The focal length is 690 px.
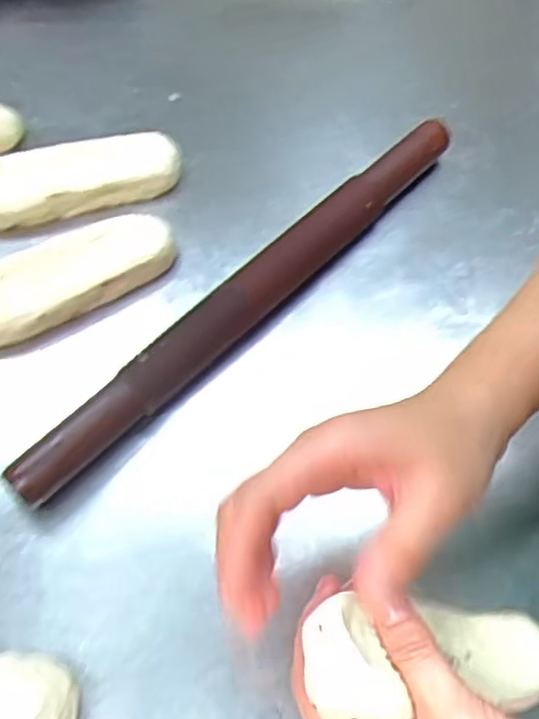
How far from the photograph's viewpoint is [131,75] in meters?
0.626

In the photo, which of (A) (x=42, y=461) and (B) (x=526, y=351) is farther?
(A) (x=42, y=461)

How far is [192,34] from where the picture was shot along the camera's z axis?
26.78 inches

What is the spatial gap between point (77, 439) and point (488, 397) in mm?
232

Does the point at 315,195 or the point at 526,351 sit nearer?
the point at 526,351

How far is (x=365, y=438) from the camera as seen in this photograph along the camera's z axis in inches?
10.96

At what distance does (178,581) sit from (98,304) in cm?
19.5

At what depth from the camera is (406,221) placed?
511mm

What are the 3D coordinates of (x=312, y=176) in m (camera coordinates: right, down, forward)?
(0.034, -0.143, 0.544)

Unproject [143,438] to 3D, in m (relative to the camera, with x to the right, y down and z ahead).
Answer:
(-0.076, 0.048, 0.421)

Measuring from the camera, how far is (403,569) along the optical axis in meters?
0.257

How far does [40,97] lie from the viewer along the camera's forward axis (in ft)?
1.993

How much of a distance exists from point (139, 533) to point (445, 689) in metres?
0.206

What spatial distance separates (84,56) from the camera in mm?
636

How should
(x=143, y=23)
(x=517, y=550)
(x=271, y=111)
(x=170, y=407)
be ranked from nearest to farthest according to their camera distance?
(x=517, y=550), (x=170, y=407), (x=271, y=111), (x=143, y=23)

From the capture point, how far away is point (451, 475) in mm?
274

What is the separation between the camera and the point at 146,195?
53.1cm

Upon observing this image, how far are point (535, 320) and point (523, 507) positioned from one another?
0.446ft

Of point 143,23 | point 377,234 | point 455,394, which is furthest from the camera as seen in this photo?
point 143,23

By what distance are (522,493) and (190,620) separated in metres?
0.202

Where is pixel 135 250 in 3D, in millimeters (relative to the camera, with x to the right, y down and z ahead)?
(-91, -74, 476)

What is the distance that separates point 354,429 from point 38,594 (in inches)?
8.20

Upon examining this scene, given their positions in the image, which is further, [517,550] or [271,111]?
[271,111]
